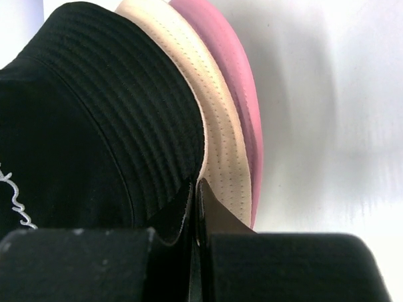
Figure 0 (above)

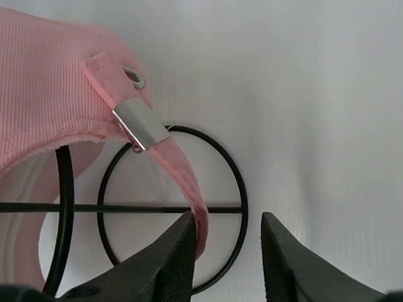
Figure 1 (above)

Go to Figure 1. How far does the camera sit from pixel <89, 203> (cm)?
Approx. 36.6 cm
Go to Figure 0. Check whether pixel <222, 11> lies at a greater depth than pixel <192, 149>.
Yes
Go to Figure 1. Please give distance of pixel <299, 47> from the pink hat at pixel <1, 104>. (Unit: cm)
Approx. 22.8 cm
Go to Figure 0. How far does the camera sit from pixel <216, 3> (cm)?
Approx. 30.9 cm
